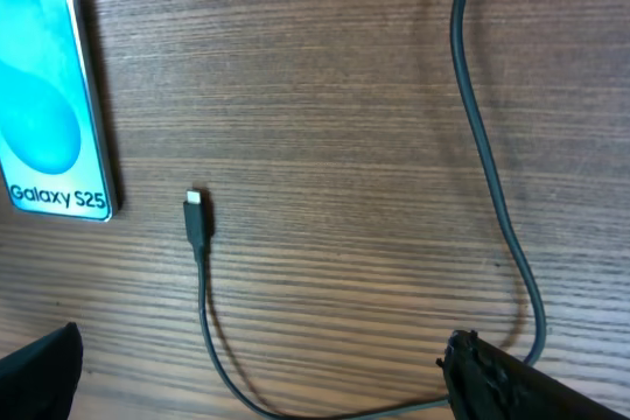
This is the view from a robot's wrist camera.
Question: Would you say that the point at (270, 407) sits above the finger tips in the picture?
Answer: no

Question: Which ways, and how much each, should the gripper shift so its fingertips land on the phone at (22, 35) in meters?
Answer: left: 0.113, then up: 0.072, then forward: 0.120

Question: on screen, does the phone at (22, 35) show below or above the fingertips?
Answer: above

